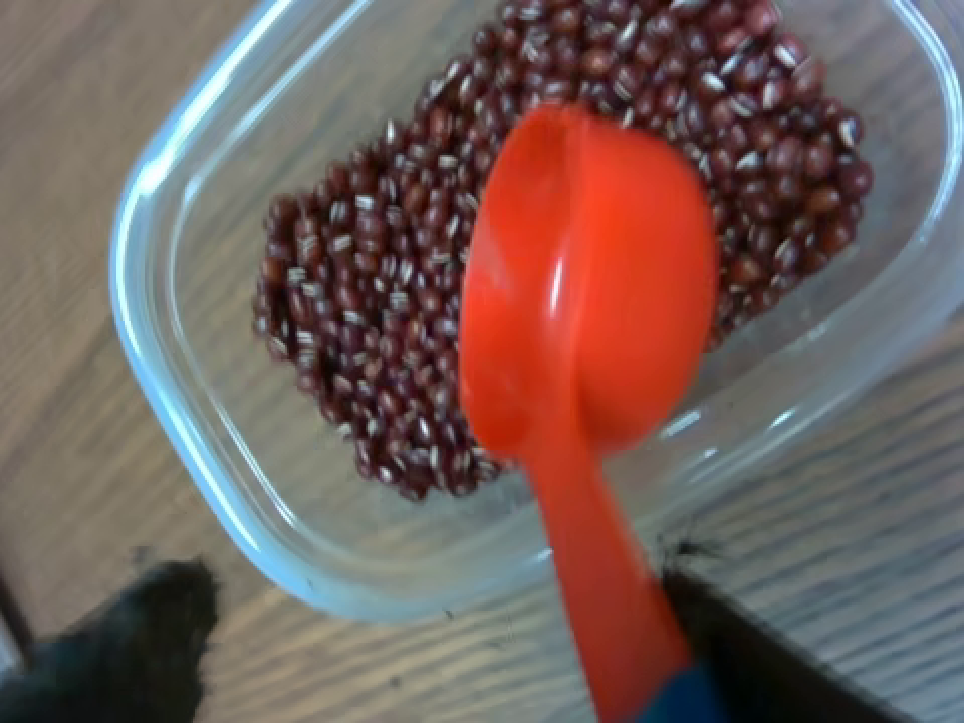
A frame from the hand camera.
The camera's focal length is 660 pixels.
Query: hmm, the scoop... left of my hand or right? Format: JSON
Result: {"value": "right"}
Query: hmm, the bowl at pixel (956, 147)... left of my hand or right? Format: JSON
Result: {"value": "right"}
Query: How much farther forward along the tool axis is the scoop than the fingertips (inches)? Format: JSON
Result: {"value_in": 0.7}
